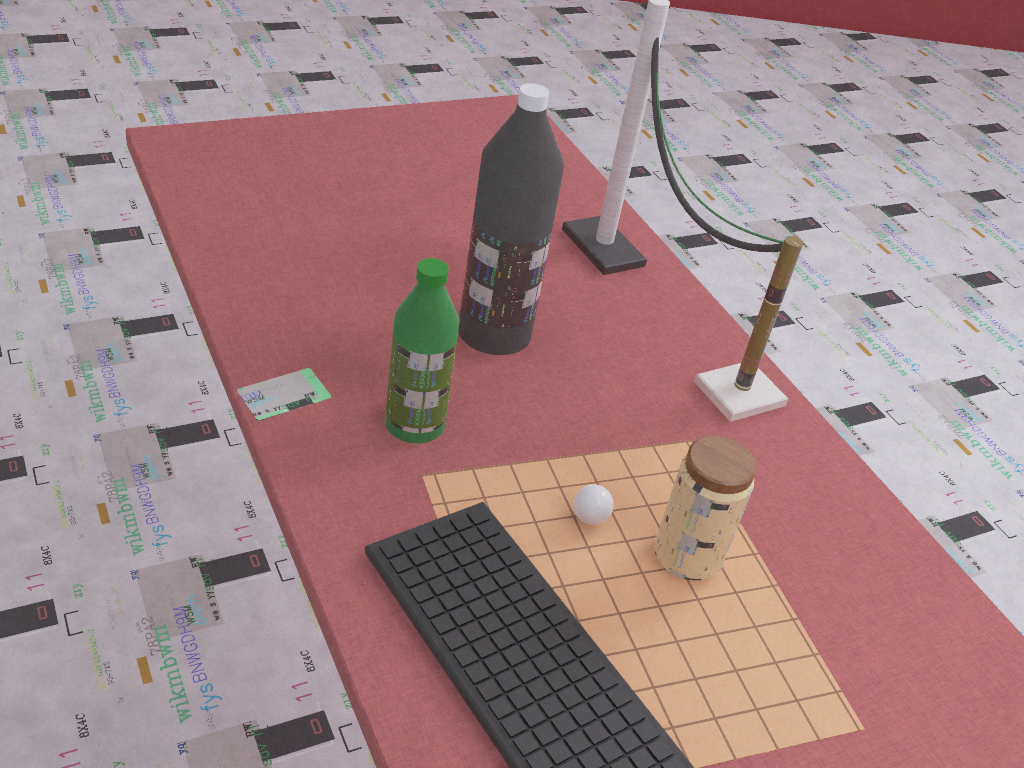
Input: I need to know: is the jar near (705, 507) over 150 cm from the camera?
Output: no
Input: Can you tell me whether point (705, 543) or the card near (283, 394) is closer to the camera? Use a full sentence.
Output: Between point (705, 543) and the card near (283, 394), the one closer to the camera is point (705, 543).
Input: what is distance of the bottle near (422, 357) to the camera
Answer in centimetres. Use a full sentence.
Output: The bottle near (422, 357) sits 111.6 cm from the camera.
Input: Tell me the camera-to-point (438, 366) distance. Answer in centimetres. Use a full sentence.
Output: Point (438, 366) lies at roughly 112.9 cm from the camera.
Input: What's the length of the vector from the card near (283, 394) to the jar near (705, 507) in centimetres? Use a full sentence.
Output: The straight-line distance between the card near (283, 394) and the jar near (705, 507) is 46.9 cm.
